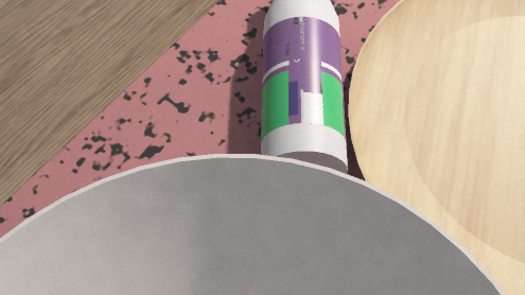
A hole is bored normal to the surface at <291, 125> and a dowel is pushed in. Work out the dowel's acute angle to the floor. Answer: 73°
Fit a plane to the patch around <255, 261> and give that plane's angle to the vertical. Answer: 43°
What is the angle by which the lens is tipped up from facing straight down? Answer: 30°
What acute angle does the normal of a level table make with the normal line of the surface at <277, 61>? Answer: 39°
